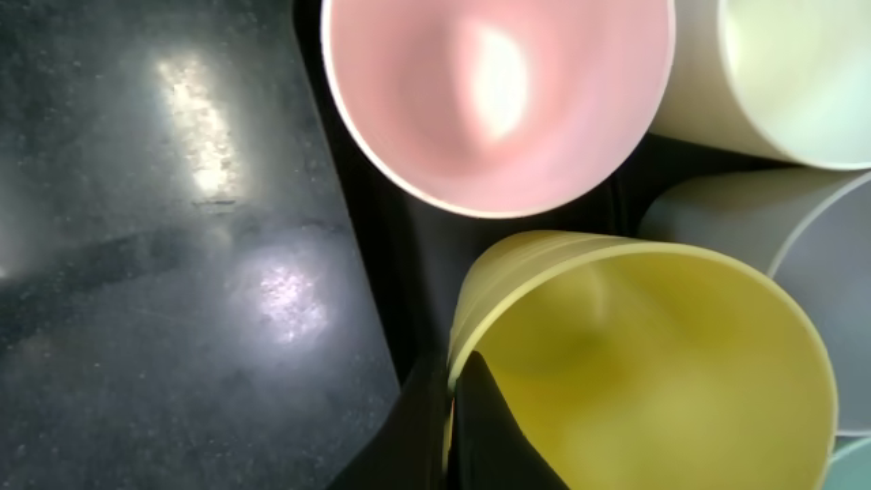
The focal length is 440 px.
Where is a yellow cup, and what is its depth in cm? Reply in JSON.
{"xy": [640, 368], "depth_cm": 14.3}
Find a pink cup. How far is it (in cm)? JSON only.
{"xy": [497, 101], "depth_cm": 17.0}
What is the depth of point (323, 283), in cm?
19.3
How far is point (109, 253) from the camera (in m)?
0.182
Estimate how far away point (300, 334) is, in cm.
19.7
